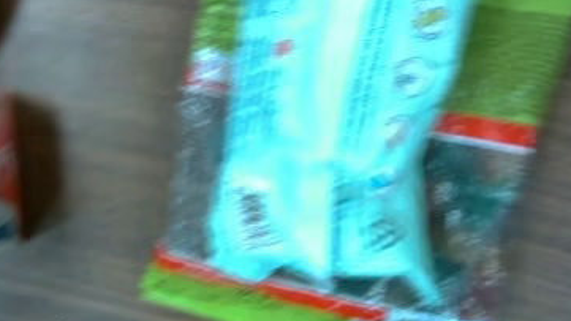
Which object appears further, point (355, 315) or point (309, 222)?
point (355, 315)

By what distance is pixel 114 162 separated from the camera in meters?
0.22

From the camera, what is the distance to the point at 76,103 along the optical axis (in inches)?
8.75

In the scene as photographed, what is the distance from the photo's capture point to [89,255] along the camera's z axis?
0.23m

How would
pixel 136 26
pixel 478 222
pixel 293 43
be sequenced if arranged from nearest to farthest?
pixel 293 43 < pixel 478 222 < pixel 136 26

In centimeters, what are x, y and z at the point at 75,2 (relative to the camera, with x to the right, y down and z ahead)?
(-9.3, -7.0, 21.8)

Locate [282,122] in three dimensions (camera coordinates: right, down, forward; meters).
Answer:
(-0.002, -0.012, 0.167)

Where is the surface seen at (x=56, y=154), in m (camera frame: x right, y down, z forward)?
(-0.105, -0.003, 0.225)

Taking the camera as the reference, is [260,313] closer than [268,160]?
No

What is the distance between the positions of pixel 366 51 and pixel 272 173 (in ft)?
0.16

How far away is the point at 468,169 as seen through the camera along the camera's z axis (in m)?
0.20

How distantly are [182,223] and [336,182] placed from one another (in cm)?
8.5

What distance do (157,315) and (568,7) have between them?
203 millimetres

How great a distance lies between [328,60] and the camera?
0.16 metres

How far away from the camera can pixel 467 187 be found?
0.642 feet

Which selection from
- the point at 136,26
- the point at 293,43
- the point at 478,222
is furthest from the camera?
the point at 136,26

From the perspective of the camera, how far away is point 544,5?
189 mm

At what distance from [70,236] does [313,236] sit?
4.87 inches

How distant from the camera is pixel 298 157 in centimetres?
16.8

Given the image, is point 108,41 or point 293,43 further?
point 108,41

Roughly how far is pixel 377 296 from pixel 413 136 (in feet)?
0.20

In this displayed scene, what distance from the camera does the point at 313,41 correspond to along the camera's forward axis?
16.4 centimetres

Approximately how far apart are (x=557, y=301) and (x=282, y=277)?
0.11m
